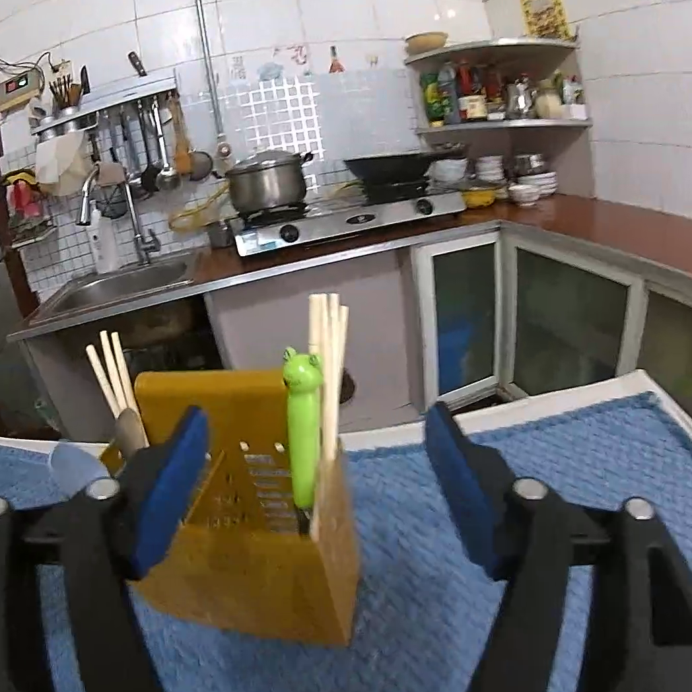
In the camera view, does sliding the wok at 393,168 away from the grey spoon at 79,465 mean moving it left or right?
right
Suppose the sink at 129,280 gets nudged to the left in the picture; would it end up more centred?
no
